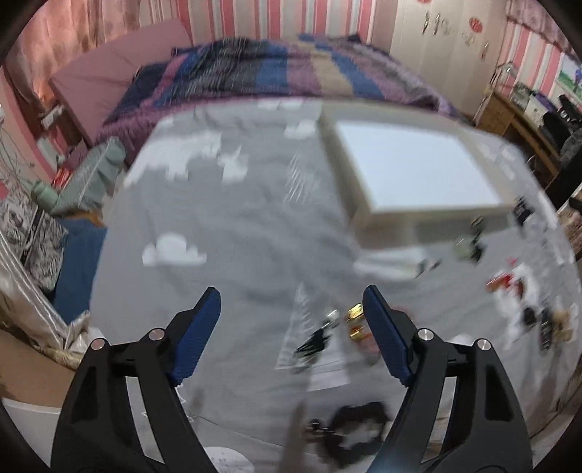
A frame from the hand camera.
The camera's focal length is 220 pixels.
Is point (316, 202) farther from the camera than point (247, 45), or is it the other way around?

point (247, 45)

Is point (279, 222) farther from the camera than point (271, 317), or is it the other way around?

point (279, 222)

Is point (331, 173) farther from the camera than point (221, 388), or is it the other way around?

point (331, 173)

Work out how far point (211, 169) is from the camera's viewpoint. Use cm.

27.9

Compute the norm of the vector from point (211, 169) to point (221, 388). Use cm.

25.5

need distance point (271, 317) to point (316, 202)
Use cm.

13.6

Find the distance between point (331, 173) and point (247, 45). Use cm.

161.9

